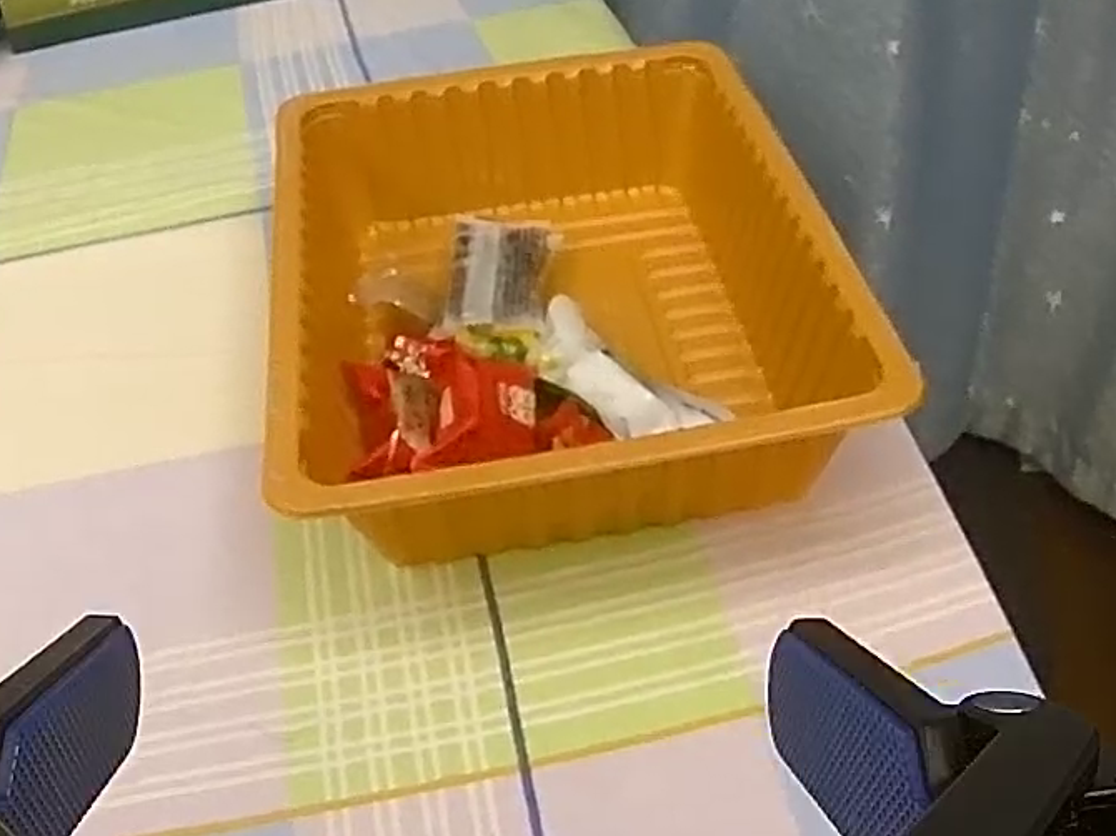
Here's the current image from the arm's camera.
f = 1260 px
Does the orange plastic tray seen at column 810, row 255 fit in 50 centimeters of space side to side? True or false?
True.
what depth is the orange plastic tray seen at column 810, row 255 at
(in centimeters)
The camera sees the orange plastic tray seen at column 810, row 255 at a depth of 46 centimeters.
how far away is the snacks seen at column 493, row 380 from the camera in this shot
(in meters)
The z-distance from the camera to the snacks seen at column 493, row 380 is 0.45 meters.
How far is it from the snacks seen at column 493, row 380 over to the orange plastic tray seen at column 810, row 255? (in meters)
Between the snacks seen at column 493, row 380 and the orange plastic tray seen at column 810, row 255, the distance is 0.13 meters.
